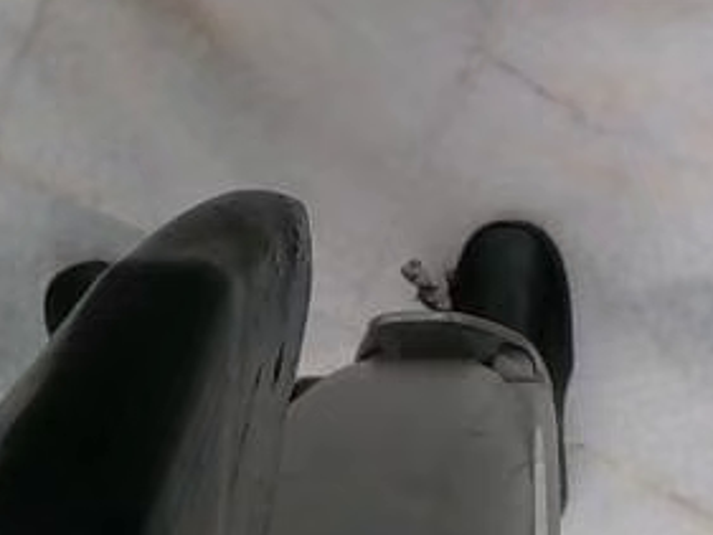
Q1. How far does the camera sit from point <630, 523>, in cm?
A1. 63.9 centimetres.

Q2. How far does the camera sit from point <6, 120>, in cm?
A2. 69.0 centimetres.

Q3. How far does the camera sit from point <569, 199>, in cm?
A3. 61.6 centimetres.

Q4. How far does the camera sit from point <209, 399>, in cm?
A4. 7.1 centimetres.

Q5. How far does the camera sit from point <331, 168>, in cm?
A5. 64.8 centimetres.

Q6. How far does the camera sit from point <181, 356>, in cm?
A6. 7.0 centimetres.

